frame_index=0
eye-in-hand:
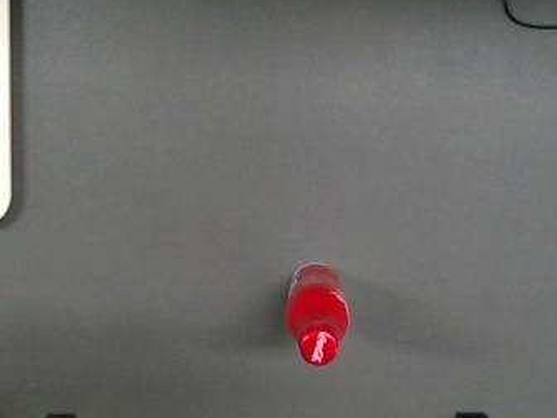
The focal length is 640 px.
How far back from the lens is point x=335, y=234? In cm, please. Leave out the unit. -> 63.0
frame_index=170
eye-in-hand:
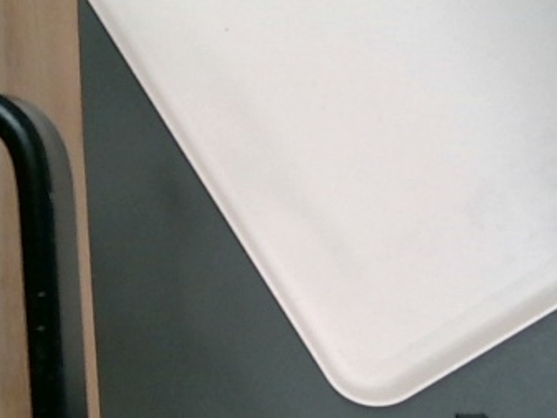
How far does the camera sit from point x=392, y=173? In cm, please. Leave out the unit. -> 38.2
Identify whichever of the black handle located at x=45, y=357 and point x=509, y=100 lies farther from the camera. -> point x=509, y=100
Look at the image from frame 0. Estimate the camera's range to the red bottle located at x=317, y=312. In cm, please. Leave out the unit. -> 48.6
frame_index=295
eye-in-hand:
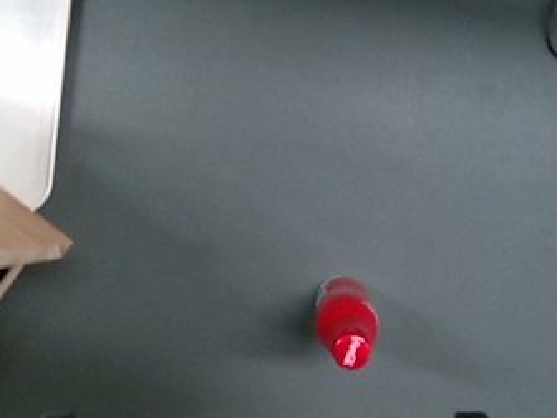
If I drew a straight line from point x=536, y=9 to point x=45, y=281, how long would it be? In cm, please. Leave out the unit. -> 56.0
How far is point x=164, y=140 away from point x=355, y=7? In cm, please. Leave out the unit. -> 23.0
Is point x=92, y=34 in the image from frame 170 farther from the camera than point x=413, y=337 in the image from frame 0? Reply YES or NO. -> NO
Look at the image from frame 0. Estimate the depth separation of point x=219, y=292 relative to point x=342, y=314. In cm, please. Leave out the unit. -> 13.5
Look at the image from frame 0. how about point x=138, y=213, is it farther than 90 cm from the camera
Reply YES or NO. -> NO
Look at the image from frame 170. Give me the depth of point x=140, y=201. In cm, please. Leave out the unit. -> 39.7
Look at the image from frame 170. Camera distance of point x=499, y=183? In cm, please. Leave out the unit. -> 37.7
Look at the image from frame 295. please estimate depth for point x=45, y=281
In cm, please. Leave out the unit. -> 65.5
